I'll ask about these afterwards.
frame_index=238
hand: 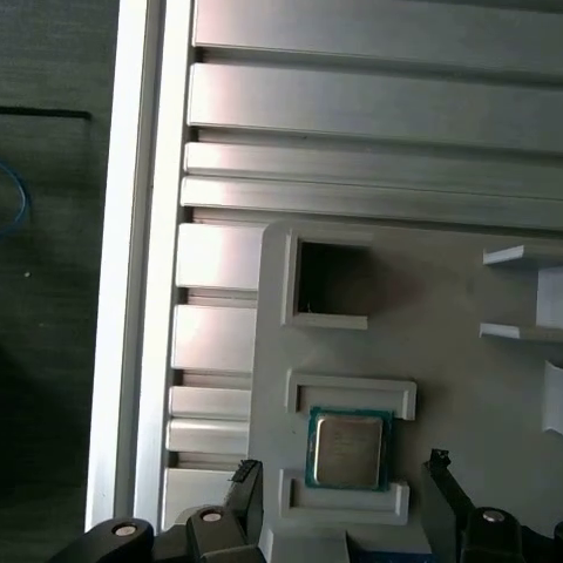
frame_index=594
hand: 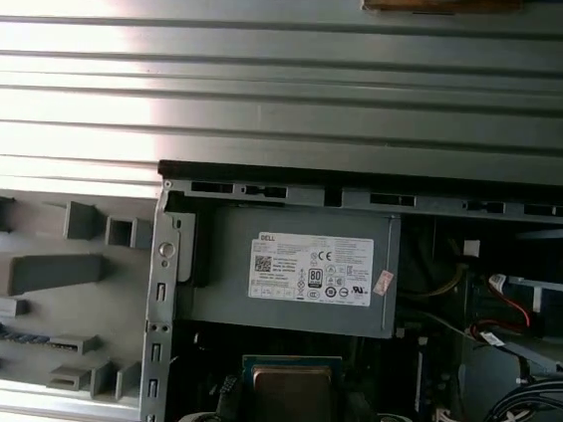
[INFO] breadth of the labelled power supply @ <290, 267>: 0.080 metres
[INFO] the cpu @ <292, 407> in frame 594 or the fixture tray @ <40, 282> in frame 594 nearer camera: the cpu
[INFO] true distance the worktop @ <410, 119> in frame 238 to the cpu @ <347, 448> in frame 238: 0.161 metres
